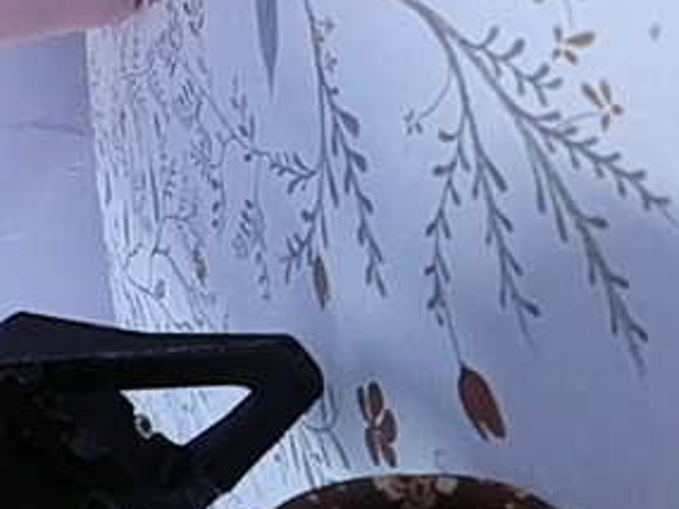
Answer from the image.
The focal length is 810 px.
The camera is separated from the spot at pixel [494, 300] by 10.4 cm.
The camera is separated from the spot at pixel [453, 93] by 10.5 cm.
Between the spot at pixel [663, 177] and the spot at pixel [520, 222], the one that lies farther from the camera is the spot at pixel [520, 222].
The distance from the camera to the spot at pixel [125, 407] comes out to 18.7 cm.
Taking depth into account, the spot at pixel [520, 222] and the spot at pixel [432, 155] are 2.2 cm apart.
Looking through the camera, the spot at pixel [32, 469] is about 17.8 cm away.
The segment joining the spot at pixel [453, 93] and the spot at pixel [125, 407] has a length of 12.0 cm.
